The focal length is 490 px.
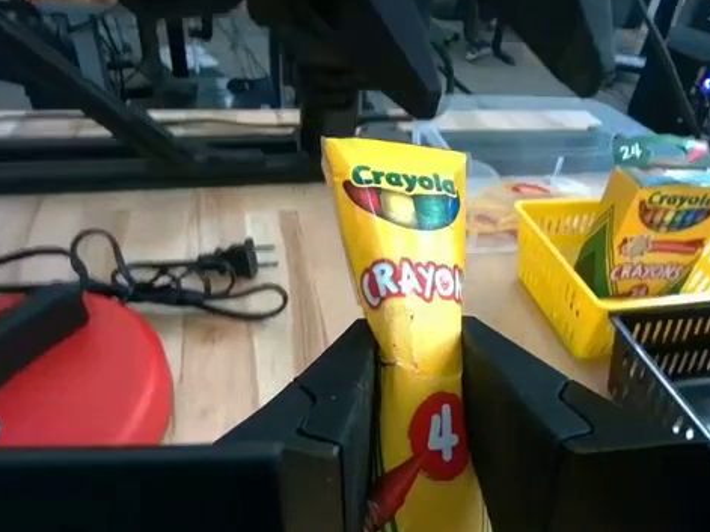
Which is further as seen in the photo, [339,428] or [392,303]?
[392,303]

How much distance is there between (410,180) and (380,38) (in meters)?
0.038

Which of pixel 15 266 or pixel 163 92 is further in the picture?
pixel 163 92

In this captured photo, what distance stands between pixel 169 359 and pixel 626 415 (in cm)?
26.2

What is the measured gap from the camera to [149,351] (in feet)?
0.843

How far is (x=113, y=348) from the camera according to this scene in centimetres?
25.4

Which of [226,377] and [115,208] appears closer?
[226,377]

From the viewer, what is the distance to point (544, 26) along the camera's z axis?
0.131 metres

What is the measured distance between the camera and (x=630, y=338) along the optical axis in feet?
0.791

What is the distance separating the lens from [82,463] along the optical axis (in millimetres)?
35

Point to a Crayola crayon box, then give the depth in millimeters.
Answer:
(412, 320), 92 millimeters

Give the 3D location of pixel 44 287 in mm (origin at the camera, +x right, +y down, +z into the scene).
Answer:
(-154, 10, 249)

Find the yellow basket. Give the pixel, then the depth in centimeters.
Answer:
(563, 291), 29.4 centimeters

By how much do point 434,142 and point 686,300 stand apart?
21.9 cm

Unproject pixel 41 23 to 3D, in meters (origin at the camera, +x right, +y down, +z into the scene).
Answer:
(-0.783, -0.608, 1.250)

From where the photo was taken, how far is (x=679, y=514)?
3.9 cm

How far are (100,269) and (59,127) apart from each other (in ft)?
0.790

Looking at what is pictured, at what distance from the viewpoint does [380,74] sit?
121 mm

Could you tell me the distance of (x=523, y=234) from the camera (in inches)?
13.12
